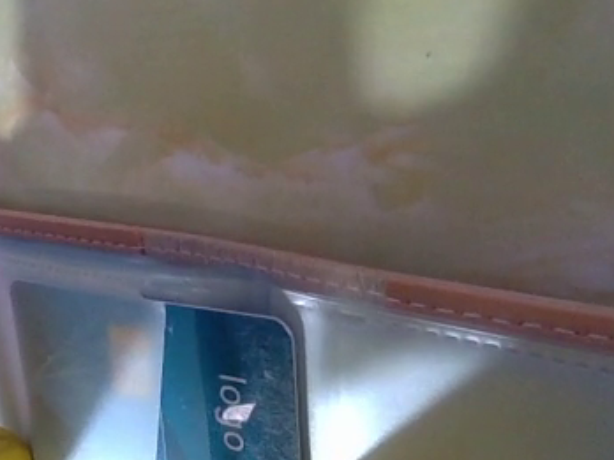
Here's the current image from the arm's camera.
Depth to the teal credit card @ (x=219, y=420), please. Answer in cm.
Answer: 10.4
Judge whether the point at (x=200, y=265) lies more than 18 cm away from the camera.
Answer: no
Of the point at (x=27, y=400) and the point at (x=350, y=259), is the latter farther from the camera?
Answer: no
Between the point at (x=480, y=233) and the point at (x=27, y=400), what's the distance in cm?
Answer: 9.7
